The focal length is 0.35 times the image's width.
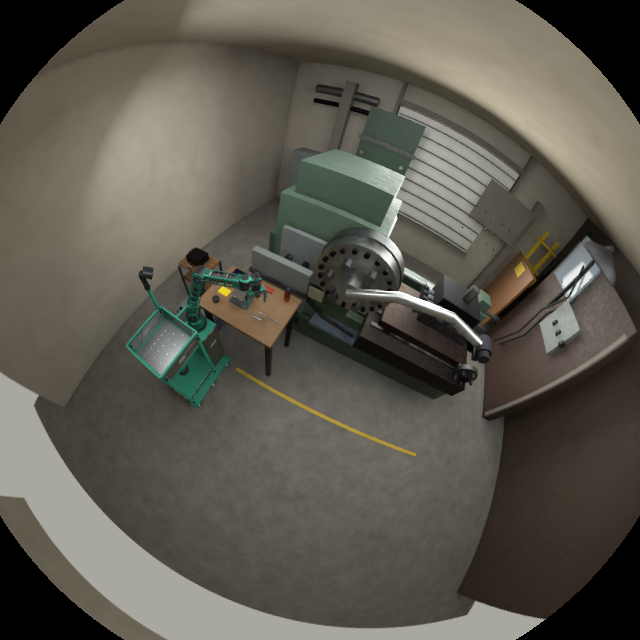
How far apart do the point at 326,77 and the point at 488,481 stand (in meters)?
7.081

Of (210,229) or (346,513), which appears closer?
(346,513)

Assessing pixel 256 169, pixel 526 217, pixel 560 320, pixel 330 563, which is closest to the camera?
pixel 330 563

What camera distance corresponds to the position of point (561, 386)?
151.6 cm

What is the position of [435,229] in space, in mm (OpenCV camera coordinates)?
(2215, -1736, 3710)

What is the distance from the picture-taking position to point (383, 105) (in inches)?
96.00

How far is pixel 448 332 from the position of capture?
80.15 inches

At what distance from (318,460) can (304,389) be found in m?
0.823

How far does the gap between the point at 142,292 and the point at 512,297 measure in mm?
5757

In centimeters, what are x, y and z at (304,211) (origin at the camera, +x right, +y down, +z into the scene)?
(-12.9, -90.2, 173.0)

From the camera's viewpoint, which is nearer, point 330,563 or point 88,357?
point 330,563

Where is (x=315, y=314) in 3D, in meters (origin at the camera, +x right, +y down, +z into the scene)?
(-0.050, -0.061, 2.516)

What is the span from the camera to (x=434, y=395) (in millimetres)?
2548

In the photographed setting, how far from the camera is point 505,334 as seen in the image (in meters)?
3.012

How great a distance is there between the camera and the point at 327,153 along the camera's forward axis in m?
1.724

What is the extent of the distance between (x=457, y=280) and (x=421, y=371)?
3384 mm

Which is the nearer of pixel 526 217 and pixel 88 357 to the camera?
pixel 88 357

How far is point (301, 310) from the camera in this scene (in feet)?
7.426

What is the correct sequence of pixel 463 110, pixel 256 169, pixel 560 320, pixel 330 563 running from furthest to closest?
pixel 256 169
pixel 463 110
pixel 560 320
pixel 330 563

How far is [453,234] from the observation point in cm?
359.1

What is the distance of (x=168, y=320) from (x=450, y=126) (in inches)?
183.59

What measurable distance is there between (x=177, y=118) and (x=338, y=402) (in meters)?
3.847

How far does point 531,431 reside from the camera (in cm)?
202.1
